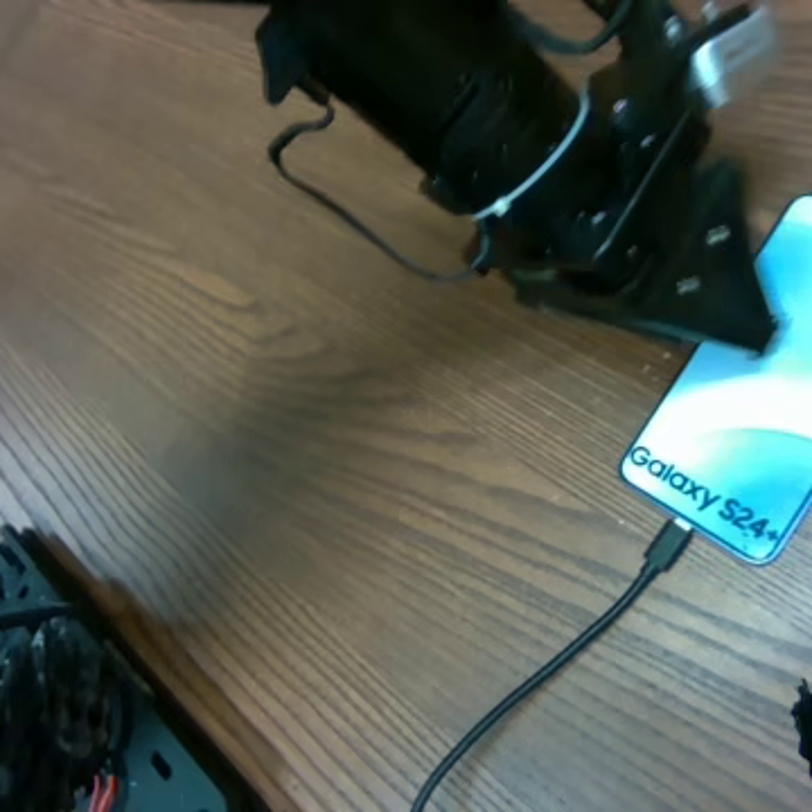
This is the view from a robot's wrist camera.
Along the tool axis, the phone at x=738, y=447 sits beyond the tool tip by 20 centimeters.
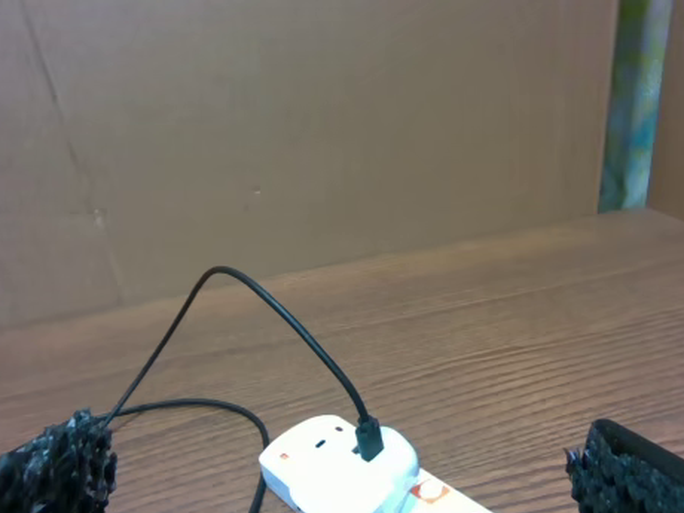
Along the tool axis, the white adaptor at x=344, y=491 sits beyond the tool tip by 11 centimeters.
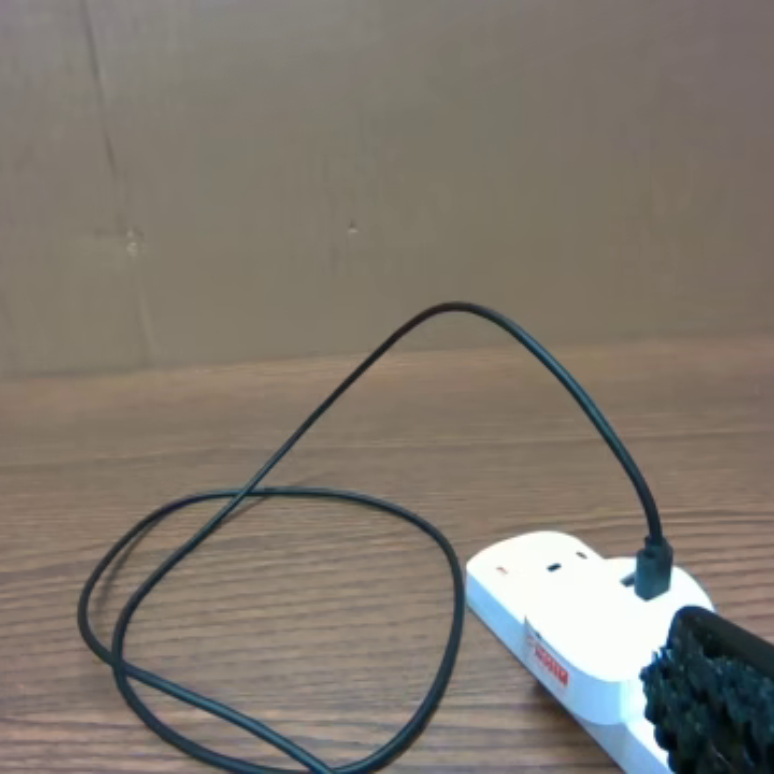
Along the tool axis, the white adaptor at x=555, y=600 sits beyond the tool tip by 14 centimeters.
